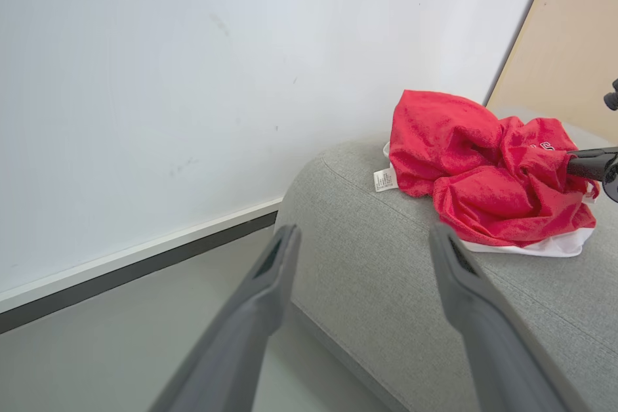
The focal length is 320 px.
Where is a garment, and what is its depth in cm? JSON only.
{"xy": [483, 162], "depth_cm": 37.9}
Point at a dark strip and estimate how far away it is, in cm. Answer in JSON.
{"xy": [31, 311], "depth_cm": 44.9}
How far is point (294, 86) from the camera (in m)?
0.634
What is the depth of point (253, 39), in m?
0.517
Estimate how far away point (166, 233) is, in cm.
58.0
